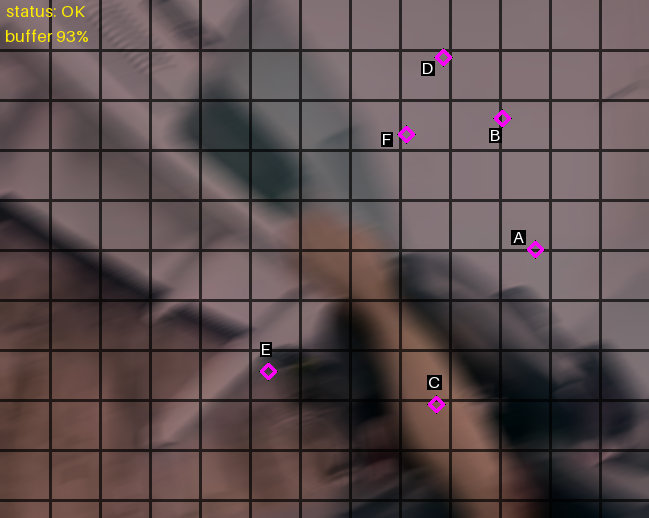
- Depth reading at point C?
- 0.10 m.
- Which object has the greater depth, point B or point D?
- Point B.
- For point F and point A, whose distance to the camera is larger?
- Point A.
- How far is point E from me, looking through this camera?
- 1.68 m.
